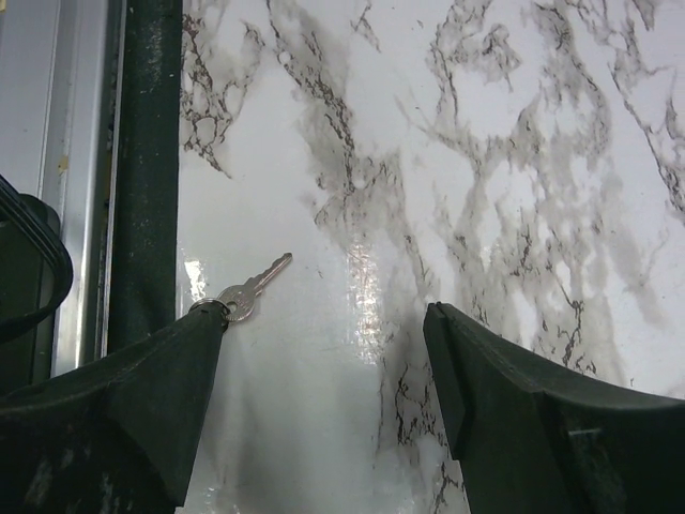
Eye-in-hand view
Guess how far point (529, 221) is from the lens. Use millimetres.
approximately 177 mm
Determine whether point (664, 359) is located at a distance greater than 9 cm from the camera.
yes
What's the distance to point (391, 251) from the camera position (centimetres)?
approximately 16.8 cm
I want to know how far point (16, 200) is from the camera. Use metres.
approximately 0.123 m
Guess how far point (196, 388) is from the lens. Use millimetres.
approximately 119 mm
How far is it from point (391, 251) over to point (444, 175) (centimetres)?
approximately 4.2 cm
